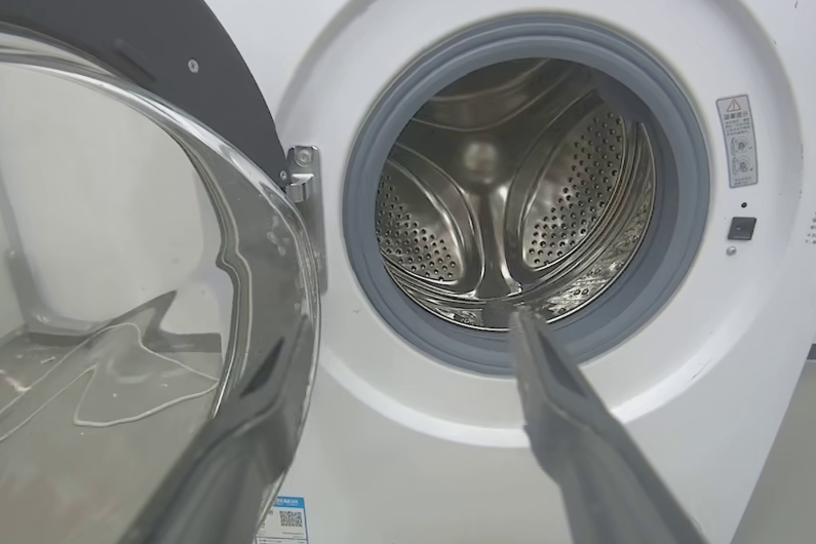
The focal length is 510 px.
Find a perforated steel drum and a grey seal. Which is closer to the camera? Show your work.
Perforated steel drum: pixel (507, 198), depth ≈ 84.9 cm
Grey seal: pixel (683, 148), depth ≈ 44.4 cm
Compare the depths: 44.4 < 84.9
Closer to the camera: grey seal
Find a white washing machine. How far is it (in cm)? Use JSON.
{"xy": [787, 373], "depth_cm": 51.5}
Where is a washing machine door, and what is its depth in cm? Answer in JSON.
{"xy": [76, 5], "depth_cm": 23.6}
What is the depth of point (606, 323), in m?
0.519
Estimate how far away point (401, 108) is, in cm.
43.7
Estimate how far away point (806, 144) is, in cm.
42.2
